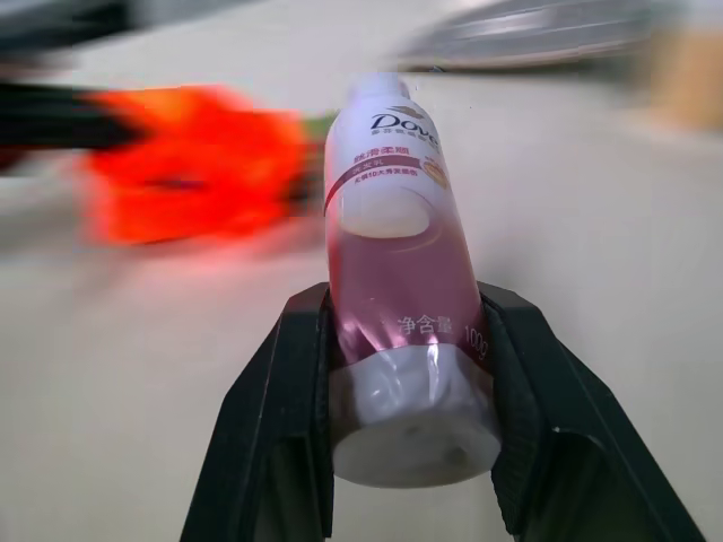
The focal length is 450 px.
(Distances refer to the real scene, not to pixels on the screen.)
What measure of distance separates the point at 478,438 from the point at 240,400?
35mm

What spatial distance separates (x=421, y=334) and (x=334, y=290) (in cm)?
1.9

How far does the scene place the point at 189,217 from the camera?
253 mm

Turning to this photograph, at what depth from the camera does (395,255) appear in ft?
0.252

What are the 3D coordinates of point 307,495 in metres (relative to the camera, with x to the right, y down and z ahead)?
(-0.007, 0.031, 0.062)

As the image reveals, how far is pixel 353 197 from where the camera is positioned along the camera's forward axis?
0.291ft

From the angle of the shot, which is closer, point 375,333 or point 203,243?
point 375,333

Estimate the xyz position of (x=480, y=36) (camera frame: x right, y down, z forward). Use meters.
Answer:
(0.115, -0.219, 0.418)

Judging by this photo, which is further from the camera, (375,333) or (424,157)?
(424,157)

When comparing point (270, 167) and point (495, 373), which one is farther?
point (270, 167)

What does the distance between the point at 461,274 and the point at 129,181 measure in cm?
23.0

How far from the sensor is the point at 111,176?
0.248 m

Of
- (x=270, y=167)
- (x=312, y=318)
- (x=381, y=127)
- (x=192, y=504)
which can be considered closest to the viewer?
(x=192, y=504)

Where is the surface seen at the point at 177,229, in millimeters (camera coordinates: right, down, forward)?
(-103, -23, 254)

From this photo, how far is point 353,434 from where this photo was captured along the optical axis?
6.5cm

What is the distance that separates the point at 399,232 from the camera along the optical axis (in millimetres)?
80

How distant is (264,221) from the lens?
0.260m

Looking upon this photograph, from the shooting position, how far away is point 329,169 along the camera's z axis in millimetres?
106

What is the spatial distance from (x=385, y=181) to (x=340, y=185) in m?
0.011

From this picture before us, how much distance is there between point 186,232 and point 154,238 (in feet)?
0.065

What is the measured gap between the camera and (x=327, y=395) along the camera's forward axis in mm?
64

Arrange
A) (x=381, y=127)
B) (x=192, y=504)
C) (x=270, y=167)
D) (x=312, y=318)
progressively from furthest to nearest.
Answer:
1. (x=270, y=167)
2. (x=381, y=127)
3. (x=312, y=318)
4. (x=192, y=504)

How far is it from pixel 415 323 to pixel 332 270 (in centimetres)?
2.1
